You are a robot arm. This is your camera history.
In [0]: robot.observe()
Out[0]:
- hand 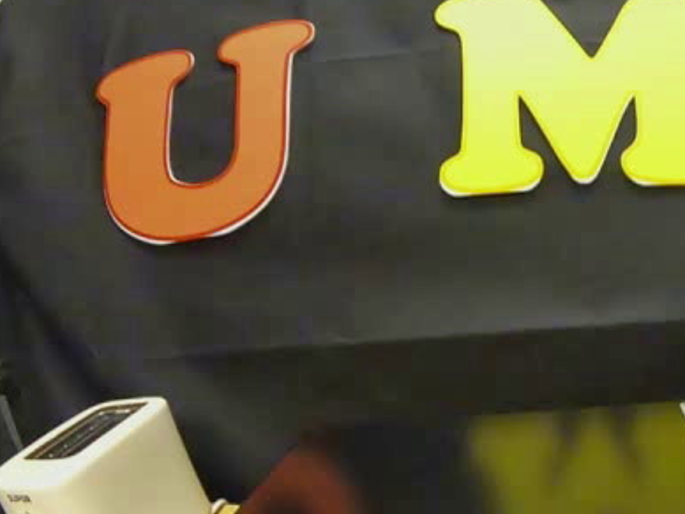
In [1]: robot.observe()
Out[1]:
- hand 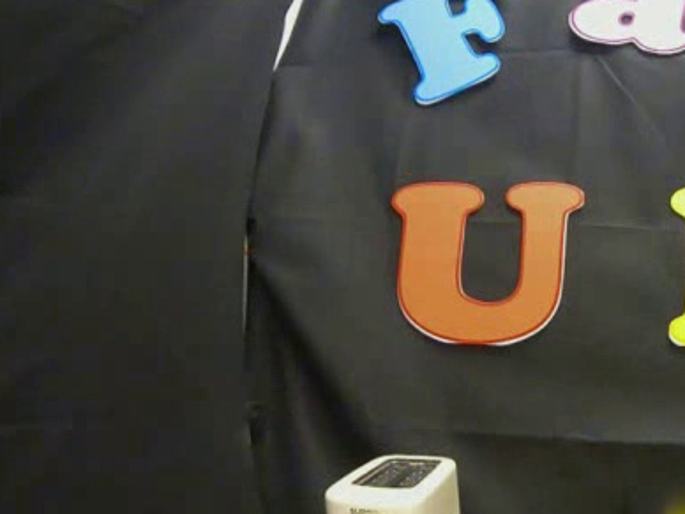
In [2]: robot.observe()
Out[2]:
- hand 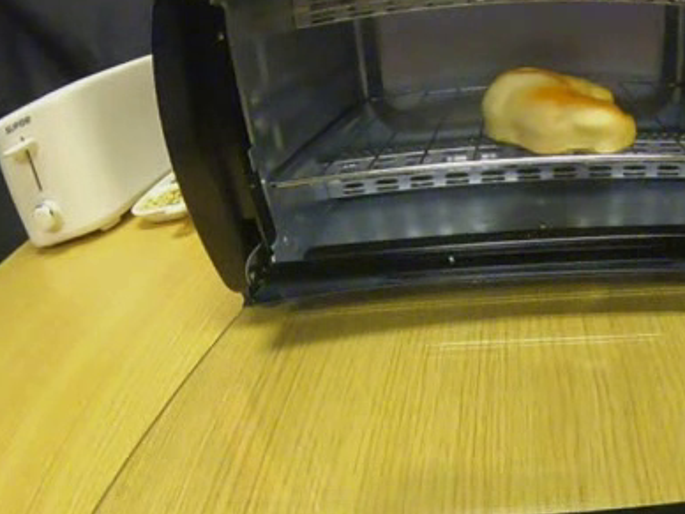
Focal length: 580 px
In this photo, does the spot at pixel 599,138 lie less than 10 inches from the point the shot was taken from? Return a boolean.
True

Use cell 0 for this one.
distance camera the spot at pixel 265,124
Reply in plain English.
25.1 inches.

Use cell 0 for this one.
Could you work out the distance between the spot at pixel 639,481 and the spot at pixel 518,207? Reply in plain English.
I'd say 16.0 inches.

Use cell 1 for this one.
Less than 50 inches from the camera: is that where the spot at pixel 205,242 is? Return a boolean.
True

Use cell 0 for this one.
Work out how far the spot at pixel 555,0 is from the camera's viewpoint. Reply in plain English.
Roughly 21.5 inches.

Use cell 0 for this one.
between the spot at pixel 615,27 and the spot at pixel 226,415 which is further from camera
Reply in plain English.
the spot at pixel 226,415

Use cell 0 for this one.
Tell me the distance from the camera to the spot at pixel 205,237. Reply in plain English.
26.0 inches or so.

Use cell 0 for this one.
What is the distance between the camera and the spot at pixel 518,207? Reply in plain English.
Estimated at 21.9 inches.

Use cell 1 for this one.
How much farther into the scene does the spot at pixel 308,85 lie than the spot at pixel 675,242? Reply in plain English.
About 12.2 inches further away.

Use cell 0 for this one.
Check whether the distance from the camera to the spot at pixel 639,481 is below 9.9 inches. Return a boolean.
True

